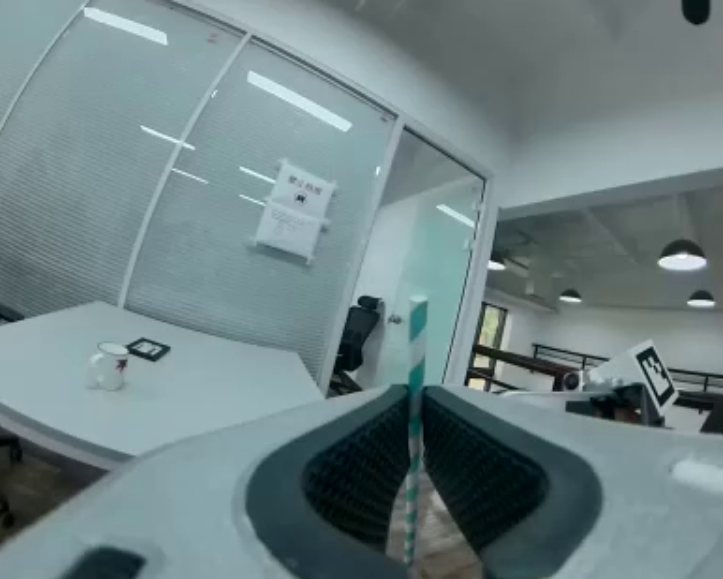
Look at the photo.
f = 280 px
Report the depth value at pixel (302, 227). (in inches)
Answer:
Roughly 62.0 inches from the viewpoint.
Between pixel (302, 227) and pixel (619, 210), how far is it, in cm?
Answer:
412.9 centimeters or so.
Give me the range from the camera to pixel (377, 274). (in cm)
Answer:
About 197.6 centimeters from the camera.
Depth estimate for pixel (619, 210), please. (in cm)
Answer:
Maybe 281.4 centimeters.
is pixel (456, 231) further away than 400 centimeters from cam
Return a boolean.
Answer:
false
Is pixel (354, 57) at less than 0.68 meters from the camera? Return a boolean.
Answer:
false
